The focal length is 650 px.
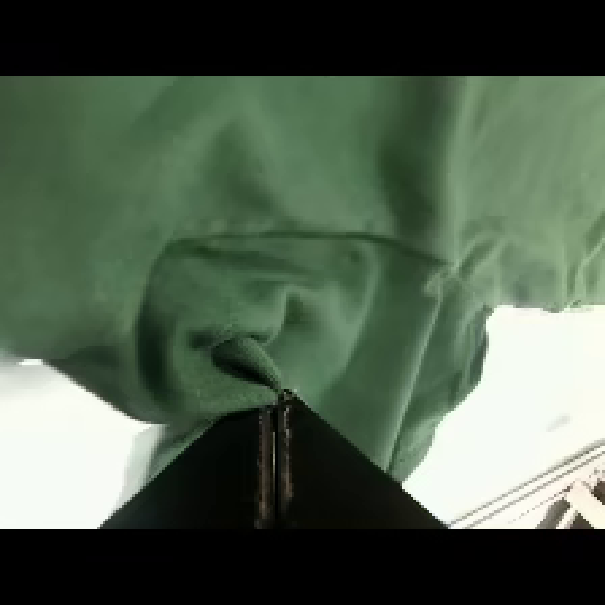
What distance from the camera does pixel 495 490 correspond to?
42.7 centimetres

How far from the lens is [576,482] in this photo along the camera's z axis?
21.20 inches

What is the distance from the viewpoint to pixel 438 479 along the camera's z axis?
34.9 cm
